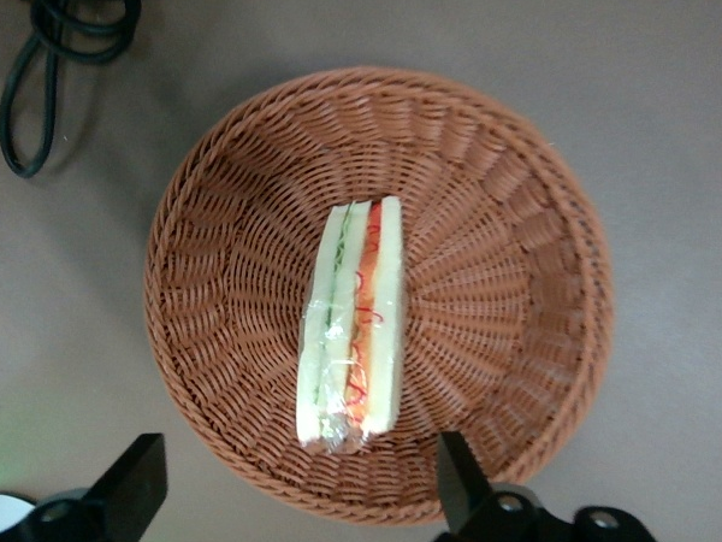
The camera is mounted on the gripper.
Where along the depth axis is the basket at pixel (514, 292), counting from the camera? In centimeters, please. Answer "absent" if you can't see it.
about 31.2 centimetres

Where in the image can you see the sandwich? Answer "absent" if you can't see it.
(355, 320)

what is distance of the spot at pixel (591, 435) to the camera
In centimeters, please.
about 33.7 centimetres

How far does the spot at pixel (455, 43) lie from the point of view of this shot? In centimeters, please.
about 30.4 centimetres

